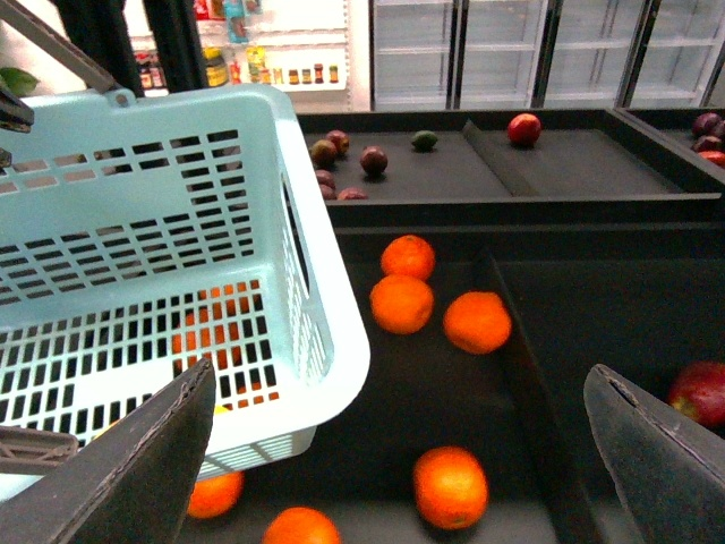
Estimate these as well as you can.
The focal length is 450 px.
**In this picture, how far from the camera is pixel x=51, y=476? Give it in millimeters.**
66 millimeters

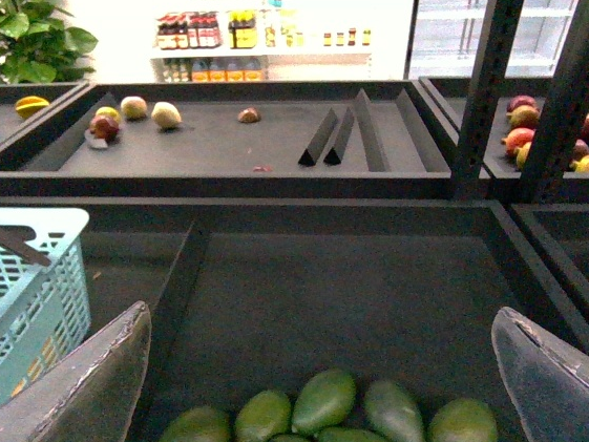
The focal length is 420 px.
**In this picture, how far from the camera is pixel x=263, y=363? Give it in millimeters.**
576 millimeters

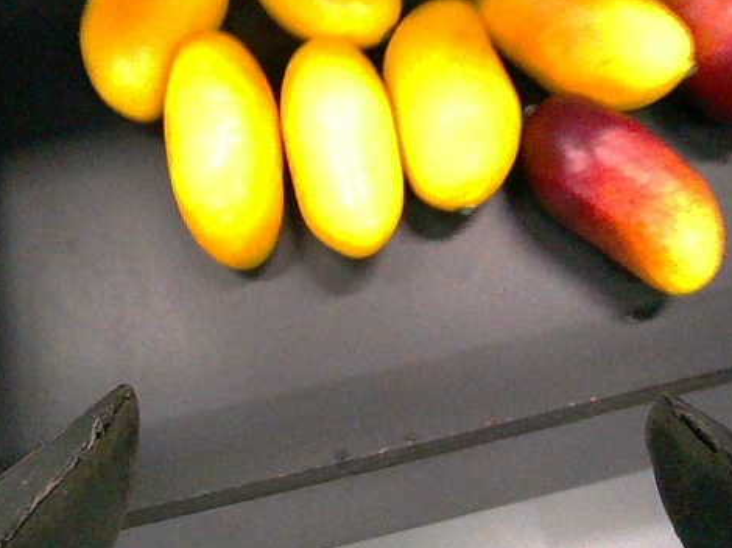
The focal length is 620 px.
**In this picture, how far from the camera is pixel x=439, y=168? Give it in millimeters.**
302 millimeters

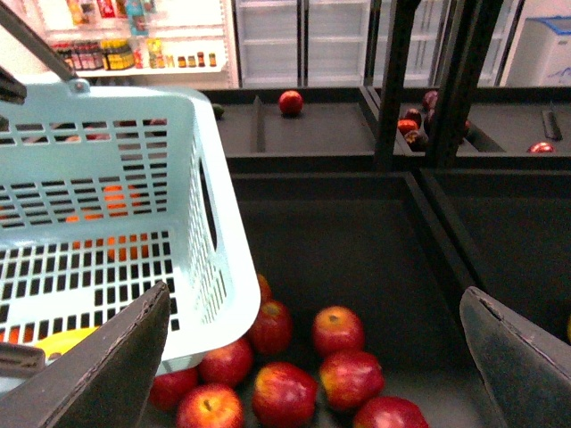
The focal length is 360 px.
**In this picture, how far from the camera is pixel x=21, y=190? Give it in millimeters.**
394 millimeters

